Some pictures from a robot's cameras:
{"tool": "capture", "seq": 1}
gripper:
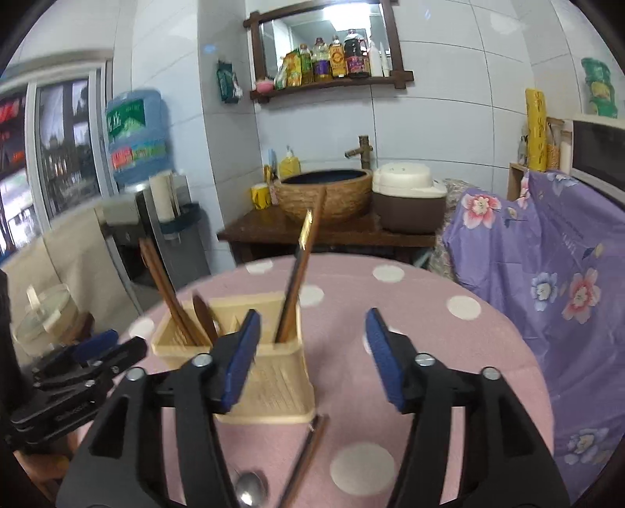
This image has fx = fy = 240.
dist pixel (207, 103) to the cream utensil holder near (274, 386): 97 cm
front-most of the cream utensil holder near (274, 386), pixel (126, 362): pixel (126, 362)
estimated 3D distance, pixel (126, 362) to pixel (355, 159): 112 cm
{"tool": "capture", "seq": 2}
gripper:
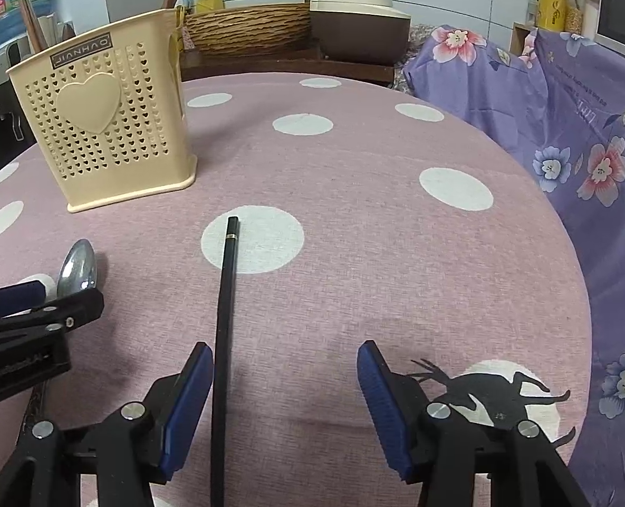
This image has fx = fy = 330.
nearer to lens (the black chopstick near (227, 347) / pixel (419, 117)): the black chopstick near (227, 347)
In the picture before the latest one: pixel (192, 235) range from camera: 96 cm
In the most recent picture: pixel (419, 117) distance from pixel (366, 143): 13 cm
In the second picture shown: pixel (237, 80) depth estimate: 53 cm
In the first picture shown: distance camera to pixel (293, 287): 22 cm
